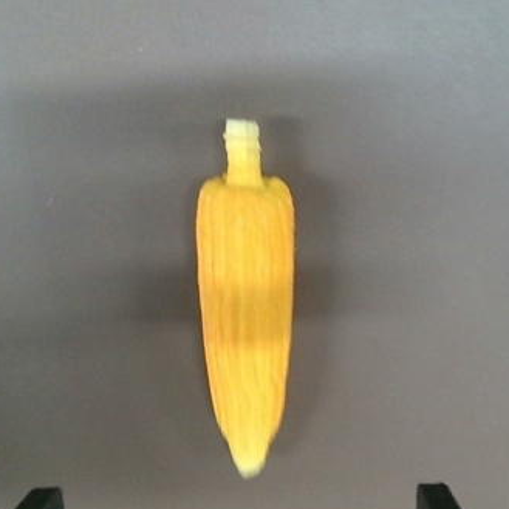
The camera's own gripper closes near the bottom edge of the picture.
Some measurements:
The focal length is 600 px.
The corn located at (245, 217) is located 159 mm from the end effector's fingertips.
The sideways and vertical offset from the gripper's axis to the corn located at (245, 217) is 6 mm left and 72 mm up.
